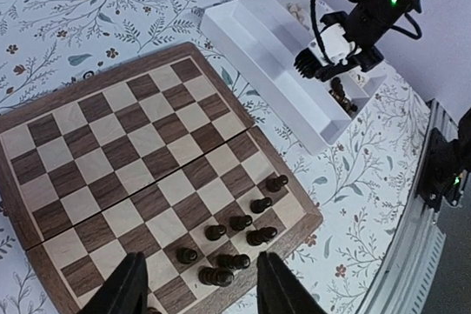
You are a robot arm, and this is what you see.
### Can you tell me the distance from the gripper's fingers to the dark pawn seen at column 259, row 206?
I estimate 0.207 metres.

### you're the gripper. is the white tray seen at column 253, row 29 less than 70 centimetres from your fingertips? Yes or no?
yes

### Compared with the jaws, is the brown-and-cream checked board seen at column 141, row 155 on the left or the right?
From what I can see, left.

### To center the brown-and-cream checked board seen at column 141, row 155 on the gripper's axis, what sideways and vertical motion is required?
It's 0.063 metres left and 0.076 metres down.

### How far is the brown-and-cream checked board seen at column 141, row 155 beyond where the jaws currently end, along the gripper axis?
Around 0.187 metres forward.

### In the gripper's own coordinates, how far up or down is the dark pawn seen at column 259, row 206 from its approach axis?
Move the gripper 0.120 metres down.

